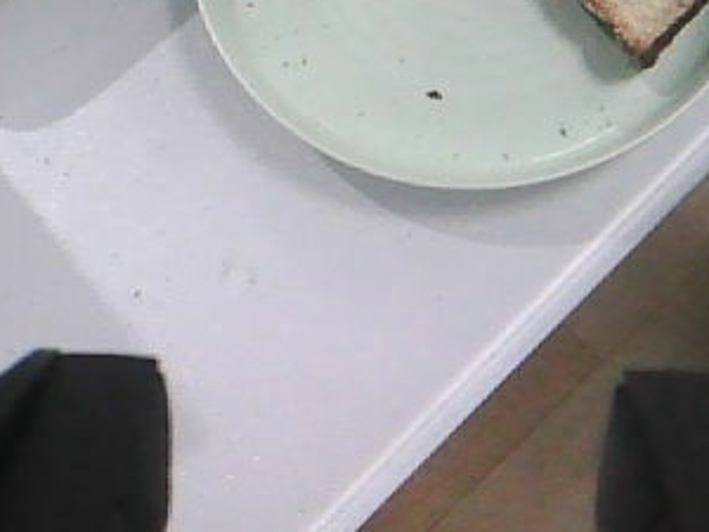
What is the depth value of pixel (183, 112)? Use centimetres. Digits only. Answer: 37.6
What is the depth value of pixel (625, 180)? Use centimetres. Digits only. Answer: 35.3
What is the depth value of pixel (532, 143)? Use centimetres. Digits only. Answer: 35.5
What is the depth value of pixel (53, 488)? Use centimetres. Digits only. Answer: 9.5
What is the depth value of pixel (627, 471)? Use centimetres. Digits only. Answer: 10.8
